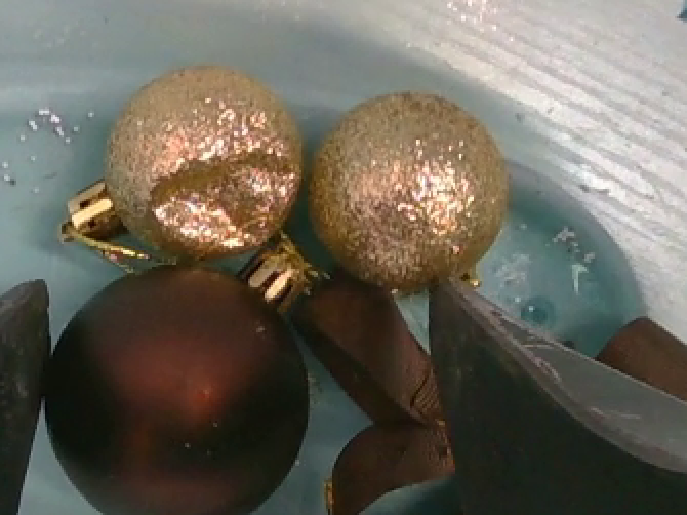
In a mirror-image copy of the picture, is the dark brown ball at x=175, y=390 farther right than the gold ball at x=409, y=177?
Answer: yes
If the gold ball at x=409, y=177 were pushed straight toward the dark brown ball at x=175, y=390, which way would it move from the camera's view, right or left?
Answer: left
